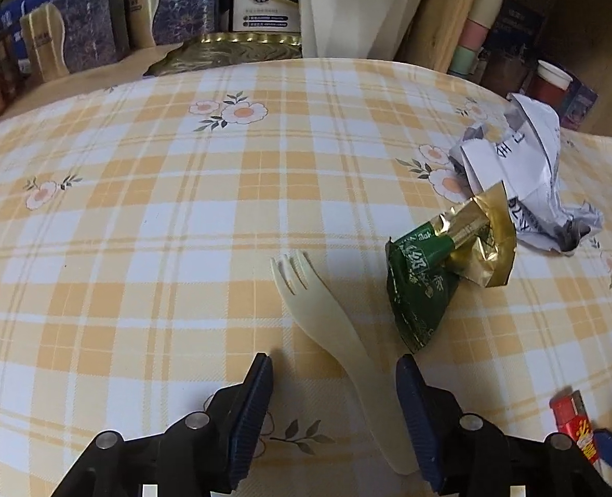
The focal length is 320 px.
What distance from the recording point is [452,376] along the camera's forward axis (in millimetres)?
130

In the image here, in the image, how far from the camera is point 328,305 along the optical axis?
0.148 meters

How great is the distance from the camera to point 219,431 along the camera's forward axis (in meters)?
0.073

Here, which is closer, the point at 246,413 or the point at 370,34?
the point at 246,413

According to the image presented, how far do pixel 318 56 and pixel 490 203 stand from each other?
331 mm

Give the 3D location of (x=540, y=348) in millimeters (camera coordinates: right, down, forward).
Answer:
(134, 55, 141)

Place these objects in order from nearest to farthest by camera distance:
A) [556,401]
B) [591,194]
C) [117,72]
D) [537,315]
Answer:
1. [556,401]
2. [537,315]
3. [591,194]
4. [117,72]

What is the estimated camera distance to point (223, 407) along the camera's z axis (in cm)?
8.3

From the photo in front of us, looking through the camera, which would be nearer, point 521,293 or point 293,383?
point 293,383

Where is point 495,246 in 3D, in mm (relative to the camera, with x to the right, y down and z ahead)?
(87, -3, 128)

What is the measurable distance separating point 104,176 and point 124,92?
147 mm

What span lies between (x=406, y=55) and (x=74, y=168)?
421mm

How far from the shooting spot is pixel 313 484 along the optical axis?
9.9cm

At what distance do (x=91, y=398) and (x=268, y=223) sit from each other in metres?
0.128

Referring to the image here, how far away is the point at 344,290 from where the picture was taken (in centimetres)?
15.4

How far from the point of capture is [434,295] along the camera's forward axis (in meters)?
0.138

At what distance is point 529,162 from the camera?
0.167m

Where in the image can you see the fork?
(334, 328)
